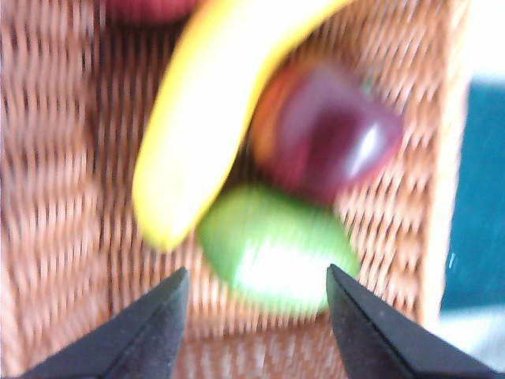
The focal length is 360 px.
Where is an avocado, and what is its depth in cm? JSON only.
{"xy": [277, 249], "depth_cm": 16.1}
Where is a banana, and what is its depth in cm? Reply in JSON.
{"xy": [204, 103], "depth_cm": 13.9}
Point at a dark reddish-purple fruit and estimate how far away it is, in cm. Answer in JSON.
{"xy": [331, 130], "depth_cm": 14.1}
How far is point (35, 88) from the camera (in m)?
0.14
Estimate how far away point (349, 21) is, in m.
0.19
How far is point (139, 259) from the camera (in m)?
0.20
